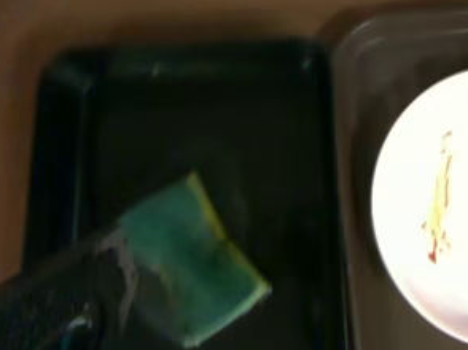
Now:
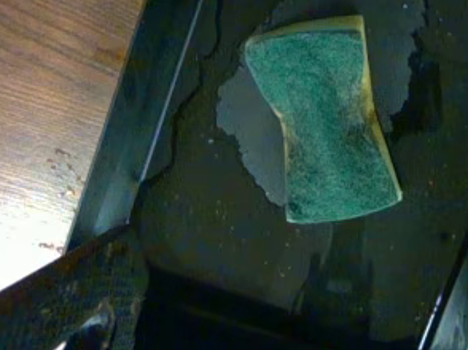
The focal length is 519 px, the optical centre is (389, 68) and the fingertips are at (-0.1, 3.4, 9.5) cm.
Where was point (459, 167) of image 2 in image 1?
[306, 247]
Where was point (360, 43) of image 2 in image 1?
[193, 189]
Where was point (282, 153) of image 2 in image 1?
[167, 299]
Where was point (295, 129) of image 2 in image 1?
[167, 274]
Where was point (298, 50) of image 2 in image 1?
[149, 212]
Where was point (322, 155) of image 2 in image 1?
[190, 281]
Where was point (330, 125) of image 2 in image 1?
[190, 257]
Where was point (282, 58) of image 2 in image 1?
[139, 222]
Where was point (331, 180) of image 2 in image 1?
[203, 296]
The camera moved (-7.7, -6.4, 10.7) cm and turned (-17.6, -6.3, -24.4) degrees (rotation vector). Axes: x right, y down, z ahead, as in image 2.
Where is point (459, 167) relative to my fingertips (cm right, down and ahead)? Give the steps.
Same point in image 1: (306, 247)
Lens distortion: small
Corrected for the turn = (306, 247) rotated by (17.6, 6.3, 24.4) degrees = (335, 49)
Shift in x = 335 - 459 = -124 px
Pixels from centre = 335 - 389 = -54 px
Depth = (focal length * move right - pixels from centre * move ahead) / shift = (519 * (-7.7) - (-54) * 10.7) / (-124) = (-3996.3 - (-577.8)) / (-124) = -3418.5 / (-124) = 27.6 cm
Right of the camera = (x - centre x) * depth / focal length = (459 - 389) * 27.6 / 519 = 3.7 cm
Down from the camera = (y - centre y) * depth / focal length = (167 - 68) * 27.6 / 519 = 5.3 cm
Offset = (right, down, depth) - fingertips = (3.7, 5.3, 27.6) - (-0.1, 3.4, 9.5) = (3.8, 1.9, 18.1) cm
Would the fingertips close on that exact spot? no
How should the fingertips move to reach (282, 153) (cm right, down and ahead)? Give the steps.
Same point in image 1: (167, 299)
Lens distortion: small
Corrected for the turn = (167, 299) rotated by (17.6, 6.3, 24.4) degrees = (205, 37)
Shift in y = 37 - 153 = -116 px
Pixels from centre = 37 - 68 = -31 px
Depth = (focal length * move down - pixels from centre * move ahead) / shift = (519 * (-6.4) - (-31) * 10.7) / (-116) = (-3321.6 - (-331.7)) / (-116) = -2989.9 / (-116) = 25.8 cm
Right of the camera = (x - centre x) * depth / focal length = (282 - 389) * 25.8 / 519 = -5.3 cm
Down from the camera = (y - centre y) * depth / focal length = (153 - 68) * 25.8 / 519 = 4.2 cm
Offset = (right, down, depth) - fingertips = (-5.3, 4.2, 25.8) - (-0.1, 3.4, 9.5) = (-5.2, 0.8, 16.3) cm
Would the fingertips close on that exact spot? no
